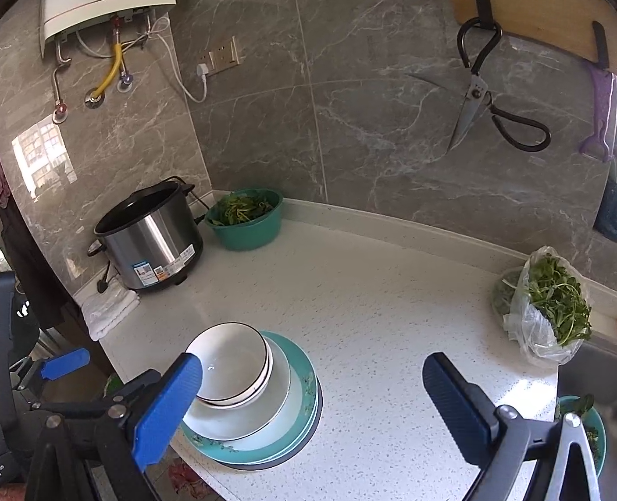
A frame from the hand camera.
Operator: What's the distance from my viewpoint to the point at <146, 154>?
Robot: 63.7 cm.
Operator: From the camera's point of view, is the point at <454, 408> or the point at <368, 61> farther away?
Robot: The point at <368, 61>.
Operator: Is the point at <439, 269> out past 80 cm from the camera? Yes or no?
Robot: No.
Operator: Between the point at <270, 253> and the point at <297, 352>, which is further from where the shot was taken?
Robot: The point at <270, 253>.
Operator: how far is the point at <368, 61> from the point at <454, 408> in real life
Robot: 51.1 cm.
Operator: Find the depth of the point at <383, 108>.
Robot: 43.0 cm.
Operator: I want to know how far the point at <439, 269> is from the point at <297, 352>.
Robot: 32.9 cm.
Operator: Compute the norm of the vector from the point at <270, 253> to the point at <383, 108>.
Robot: 39.6 cm.
